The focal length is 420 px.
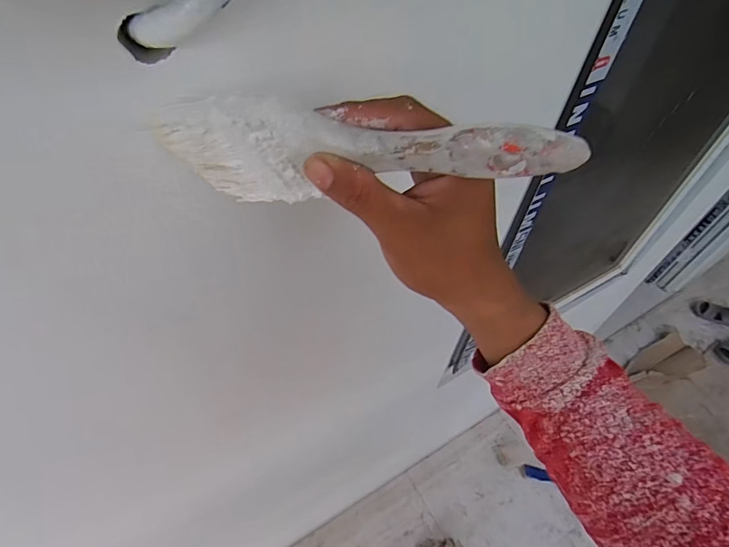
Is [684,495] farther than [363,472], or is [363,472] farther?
[363,472]

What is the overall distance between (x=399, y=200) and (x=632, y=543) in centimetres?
22.4

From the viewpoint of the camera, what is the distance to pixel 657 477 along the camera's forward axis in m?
0.228

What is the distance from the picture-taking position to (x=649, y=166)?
961 millimetres

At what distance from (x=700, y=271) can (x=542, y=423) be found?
2.474 meters

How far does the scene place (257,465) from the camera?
1607 millimetres

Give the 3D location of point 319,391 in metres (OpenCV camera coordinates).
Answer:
(-0.178, 0.467, 1.703)

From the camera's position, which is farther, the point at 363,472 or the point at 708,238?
the point at 708,238

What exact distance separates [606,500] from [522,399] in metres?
0.068

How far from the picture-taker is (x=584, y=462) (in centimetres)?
24.0

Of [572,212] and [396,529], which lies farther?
[396,529]

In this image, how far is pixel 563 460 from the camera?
24.9 centimetres

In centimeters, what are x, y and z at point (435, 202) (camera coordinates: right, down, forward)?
(3.5, -3.6, 21.0)

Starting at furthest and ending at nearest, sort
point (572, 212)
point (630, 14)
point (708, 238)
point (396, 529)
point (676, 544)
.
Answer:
point (708, 238) → point (396, 529) → point (572, 212) → point (630, 14) → point (676, 544)

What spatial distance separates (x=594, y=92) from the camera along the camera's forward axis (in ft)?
1.481

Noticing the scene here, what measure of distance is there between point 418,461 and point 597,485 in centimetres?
157.7

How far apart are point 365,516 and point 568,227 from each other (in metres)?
1.280

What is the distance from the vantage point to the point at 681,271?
82.09 inches

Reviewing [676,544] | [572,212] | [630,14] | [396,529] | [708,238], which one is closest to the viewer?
[676,544]

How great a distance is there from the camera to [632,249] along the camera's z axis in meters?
1.083

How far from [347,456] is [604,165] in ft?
4.447

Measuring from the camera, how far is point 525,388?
242mm

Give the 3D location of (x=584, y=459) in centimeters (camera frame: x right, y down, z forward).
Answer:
(12.1, 10.2, 23.9)
